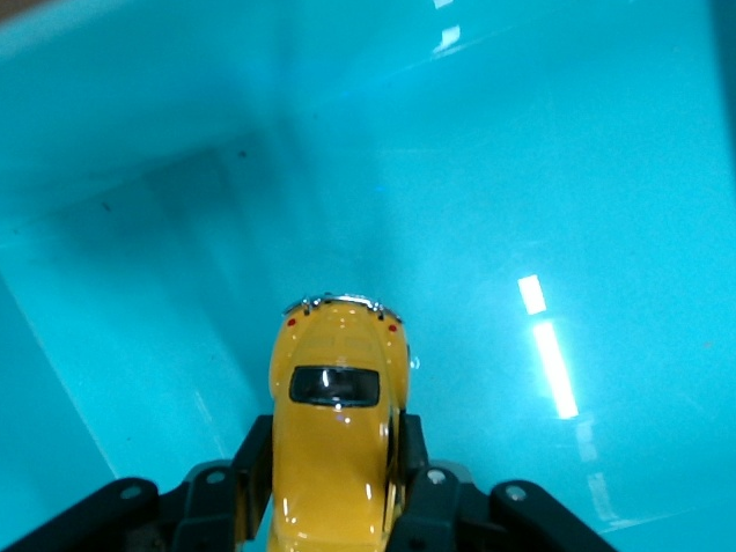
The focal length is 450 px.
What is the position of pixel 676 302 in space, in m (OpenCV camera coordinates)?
(0.124, 0.011, 0.179)

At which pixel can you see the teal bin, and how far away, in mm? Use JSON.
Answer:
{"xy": [552, 173], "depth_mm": 169}

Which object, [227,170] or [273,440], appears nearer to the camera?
[273,440]

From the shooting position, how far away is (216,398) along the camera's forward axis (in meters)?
0.196

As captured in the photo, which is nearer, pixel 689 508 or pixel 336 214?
pixel 336 214

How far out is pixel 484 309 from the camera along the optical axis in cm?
18.3

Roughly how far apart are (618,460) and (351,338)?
5.63 inches

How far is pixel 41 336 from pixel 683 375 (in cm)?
27.2

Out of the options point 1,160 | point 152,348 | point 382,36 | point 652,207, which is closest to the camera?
point 1,160

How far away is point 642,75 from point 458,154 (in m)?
0.071

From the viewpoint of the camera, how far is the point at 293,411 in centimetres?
13.1

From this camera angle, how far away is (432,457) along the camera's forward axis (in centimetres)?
19.9

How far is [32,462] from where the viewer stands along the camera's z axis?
0.556 ft

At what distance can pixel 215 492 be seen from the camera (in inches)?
4.32

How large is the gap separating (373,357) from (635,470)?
14.6 cm

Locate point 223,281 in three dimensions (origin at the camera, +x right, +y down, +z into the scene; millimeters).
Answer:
(-59, 2, 184)

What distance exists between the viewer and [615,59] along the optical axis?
0.523ft

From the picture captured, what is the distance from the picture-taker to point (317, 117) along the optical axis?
6.65 inches
